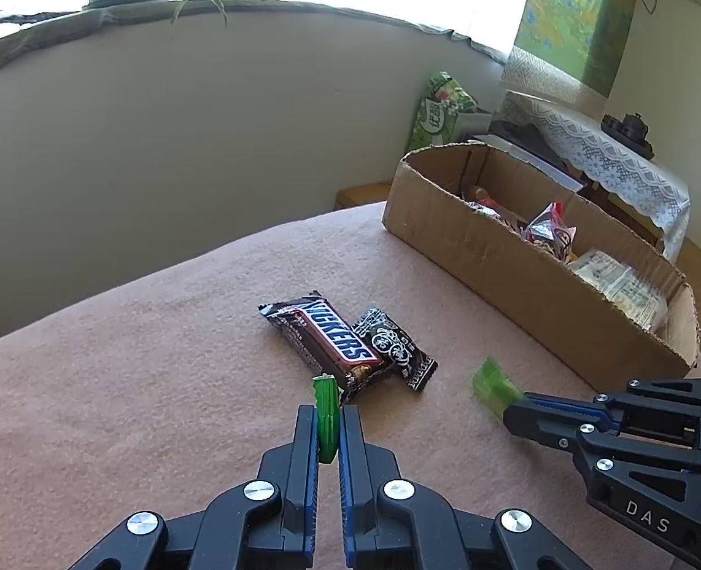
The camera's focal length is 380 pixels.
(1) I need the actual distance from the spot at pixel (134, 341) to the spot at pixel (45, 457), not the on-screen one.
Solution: 8.4 centimeters.
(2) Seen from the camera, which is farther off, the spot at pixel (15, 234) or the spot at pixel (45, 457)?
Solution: The spot at pixel (15, 234).
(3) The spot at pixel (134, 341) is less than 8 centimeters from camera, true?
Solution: No.
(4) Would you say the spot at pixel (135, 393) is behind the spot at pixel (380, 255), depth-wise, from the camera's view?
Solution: No.
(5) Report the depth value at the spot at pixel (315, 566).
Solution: 12.1 centimeters.
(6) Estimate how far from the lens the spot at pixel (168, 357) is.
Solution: 18.3 centimeters.
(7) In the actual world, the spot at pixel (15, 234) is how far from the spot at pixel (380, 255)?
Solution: 55.5 centimeters.
